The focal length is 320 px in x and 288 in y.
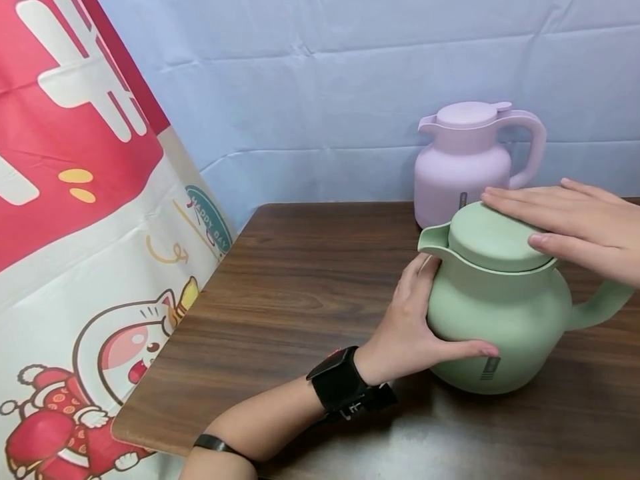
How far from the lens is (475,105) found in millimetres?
473

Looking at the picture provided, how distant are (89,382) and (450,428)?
20.86 inches

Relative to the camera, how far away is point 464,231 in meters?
0.271

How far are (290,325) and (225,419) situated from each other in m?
0.201

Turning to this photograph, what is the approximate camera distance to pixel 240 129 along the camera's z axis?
0.705m

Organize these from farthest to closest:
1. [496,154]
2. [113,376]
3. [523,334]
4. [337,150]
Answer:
[337,150] → [113,376] → [496,154] → [523,334]

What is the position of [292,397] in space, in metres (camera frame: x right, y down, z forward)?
(-0.029, 0.188, 0.344)

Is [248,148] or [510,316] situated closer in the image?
[510,316]

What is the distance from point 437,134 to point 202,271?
544mm

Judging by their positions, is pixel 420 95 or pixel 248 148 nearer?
pixel 420 95

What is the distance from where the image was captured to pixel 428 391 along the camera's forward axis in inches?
16.67

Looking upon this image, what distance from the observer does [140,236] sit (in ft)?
1.732

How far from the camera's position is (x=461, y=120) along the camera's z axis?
0.473 metres

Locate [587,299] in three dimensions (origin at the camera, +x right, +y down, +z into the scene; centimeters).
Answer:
(28.4, 7.0, 32.0)

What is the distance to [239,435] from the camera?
0.351 m

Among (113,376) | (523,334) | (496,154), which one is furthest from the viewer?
(113,376)

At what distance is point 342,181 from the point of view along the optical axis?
75.2cm

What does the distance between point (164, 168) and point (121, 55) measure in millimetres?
197

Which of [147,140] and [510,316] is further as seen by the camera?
[147,140]

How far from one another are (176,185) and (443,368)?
0.568m

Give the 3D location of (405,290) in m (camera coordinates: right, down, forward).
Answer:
(0.094, 0.062, 0.344)

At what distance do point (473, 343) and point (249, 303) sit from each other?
0.428m

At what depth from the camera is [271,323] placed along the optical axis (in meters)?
0.564
